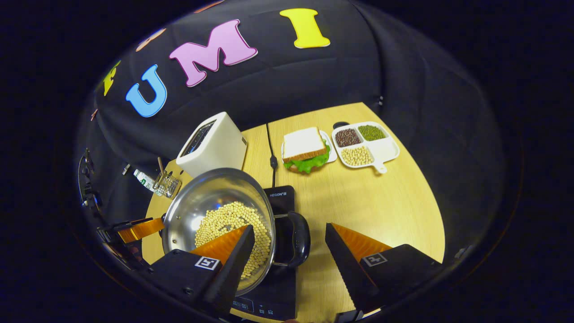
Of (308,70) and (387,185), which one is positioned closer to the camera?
(387,185)

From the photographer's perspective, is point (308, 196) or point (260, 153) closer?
point (308, 196)

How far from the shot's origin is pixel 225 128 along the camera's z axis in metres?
0.382

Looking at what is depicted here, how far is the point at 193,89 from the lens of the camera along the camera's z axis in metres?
0.480

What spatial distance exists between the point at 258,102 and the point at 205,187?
514 mm

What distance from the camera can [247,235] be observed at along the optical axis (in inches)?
4.73

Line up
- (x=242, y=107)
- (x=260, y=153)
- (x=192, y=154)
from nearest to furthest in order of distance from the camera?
(x=192, y=154) < (x=260, y=153) < (x=242, y=107)

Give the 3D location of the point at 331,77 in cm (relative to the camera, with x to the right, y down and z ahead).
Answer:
(20.2, -45.4, 53.0)

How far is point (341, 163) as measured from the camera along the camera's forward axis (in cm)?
32.2

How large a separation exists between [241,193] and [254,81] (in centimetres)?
53.8

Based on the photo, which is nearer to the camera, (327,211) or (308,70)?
(327,211)

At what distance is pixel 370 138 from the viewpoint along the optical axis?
32.1cm

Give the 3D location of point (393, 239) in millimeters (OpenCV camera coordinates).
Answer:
(188, 150, 171)

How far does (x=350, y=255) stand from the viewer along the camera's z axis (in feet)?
0.253

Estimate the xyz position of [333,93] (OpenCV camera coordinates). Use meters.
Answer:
(0.226, -0.397, 0.605)

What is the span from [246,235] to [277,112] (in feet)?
2.176

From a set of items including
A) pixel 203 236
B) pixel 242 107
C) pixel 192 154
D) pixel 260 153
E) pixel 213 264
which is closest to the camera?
pixel 213 264

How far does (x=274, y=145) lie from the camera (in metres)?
0.453

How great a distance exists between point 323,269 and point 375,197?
182mm

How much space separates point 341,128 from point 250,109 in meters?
0.459

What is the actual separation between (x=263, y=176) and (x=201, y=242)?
252 mm

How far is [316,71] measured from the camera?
0.499m

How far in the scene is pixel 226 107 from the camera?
0.603 metres
